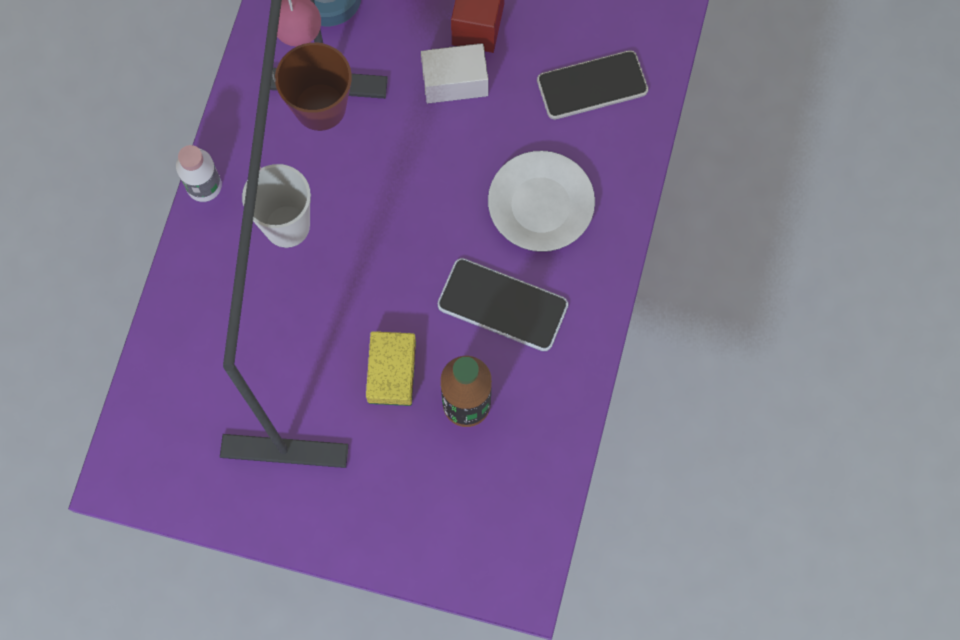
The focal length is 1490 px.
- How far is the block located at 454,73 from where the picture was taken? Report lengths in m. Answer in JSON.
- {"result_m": 1.97}
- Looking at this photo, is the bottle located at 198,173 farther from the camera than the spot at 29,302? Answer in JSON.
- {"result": false}
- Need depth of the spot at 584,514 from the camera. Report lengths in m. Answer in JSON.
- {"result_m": 2.65}
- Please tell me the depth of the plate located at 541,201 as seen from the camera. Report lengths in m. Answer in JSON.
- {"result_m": 1.98}
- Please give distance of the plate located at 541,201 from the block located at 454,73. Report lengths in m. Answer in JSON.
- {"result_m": 0.21}
